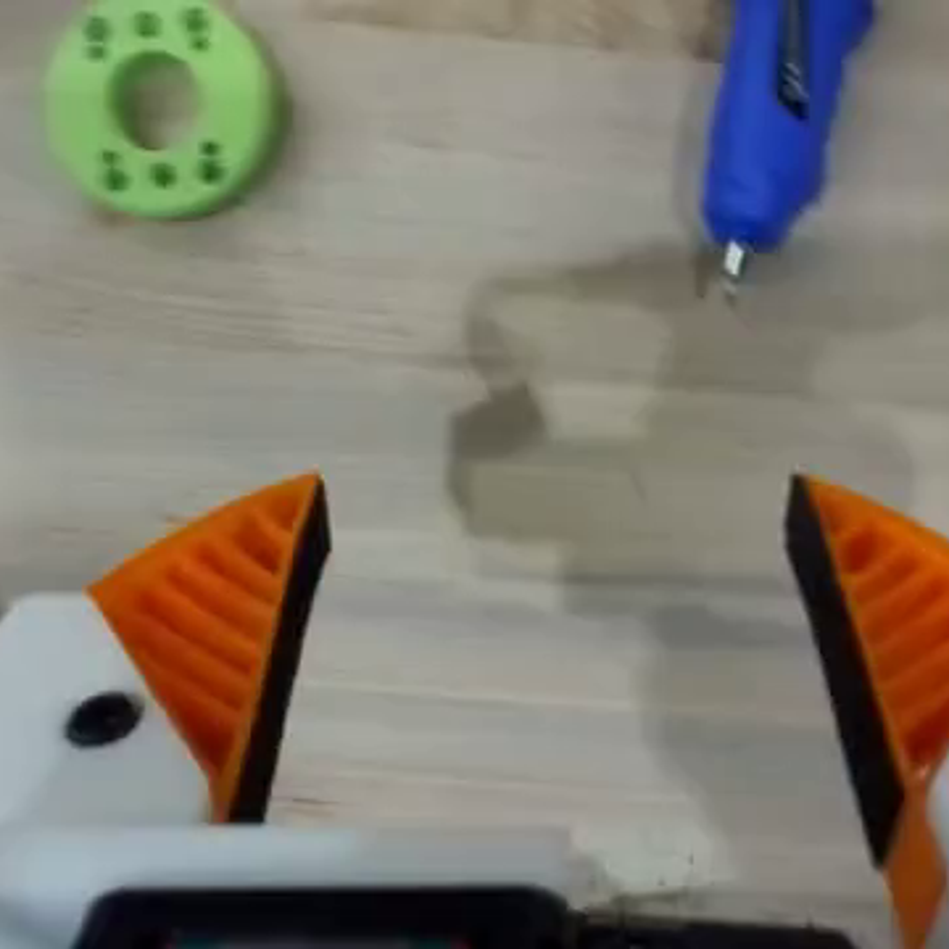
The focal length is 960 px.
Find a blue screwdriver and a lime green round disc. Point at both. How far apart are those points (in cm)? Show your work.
Blue screwdriver: pixel (794, 38), depth ≈ 35.7 cm
Lime green round disc: pixel (180, 180), depth ≈ 38.2 cm
Gap across the image ≈ 24.1 cm
Depth gap = 38.2 - 35.7 = 2.5 cm
Straight-line distance = sqrt(gap across the image^2 + depth gap^2) = sqrt(24.1^2 + 2.5^2) = 24.2 cm
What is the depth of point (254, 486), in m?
0.418
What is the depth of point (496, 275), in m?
0.407
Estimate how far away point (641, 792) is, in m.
0.436
